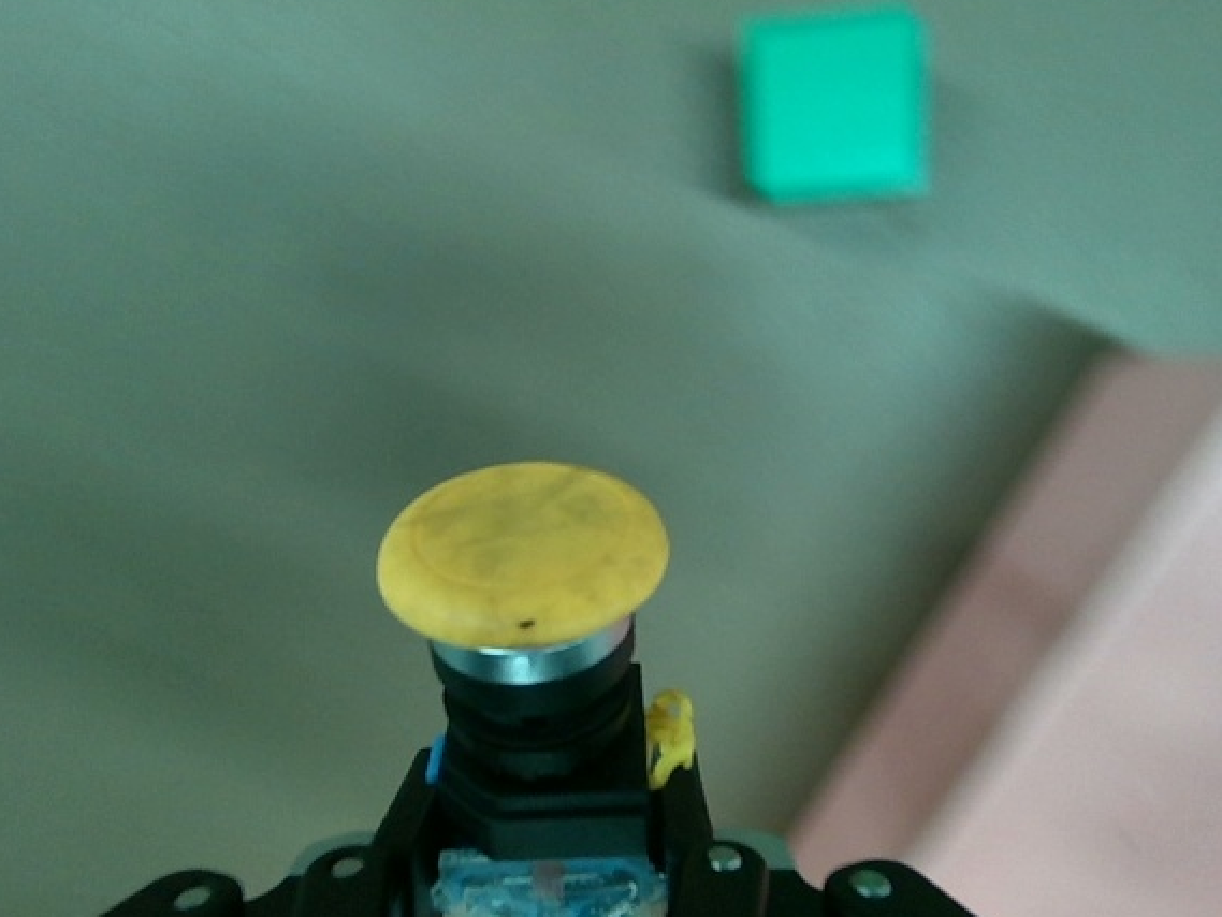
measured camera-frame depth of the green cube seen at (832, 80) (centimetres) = 25
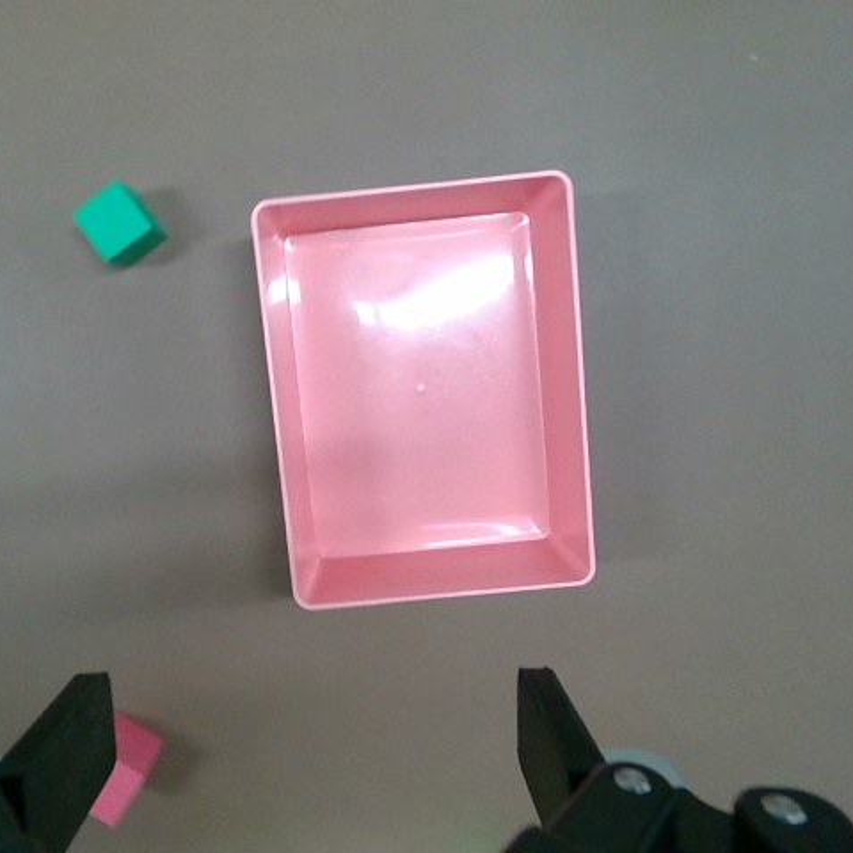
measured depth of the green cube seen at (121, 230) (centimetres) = 57
